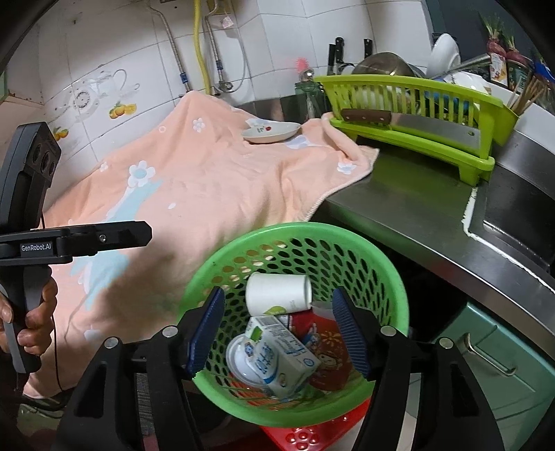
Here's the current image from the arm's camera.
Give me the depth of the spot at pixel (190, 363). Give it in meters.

0.061 meters

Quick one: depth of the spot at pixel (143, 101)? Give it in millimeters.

506 millimeters

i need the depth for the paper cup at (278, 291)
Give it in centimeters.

29.1 centimeters

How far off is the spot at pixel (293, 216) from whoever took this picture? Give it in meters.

0.341 meters

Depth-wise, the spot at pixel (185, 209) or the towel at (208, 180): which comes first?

the spot at pixel (185, 209)

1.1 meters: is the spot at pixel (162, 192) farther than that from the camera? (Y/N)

N

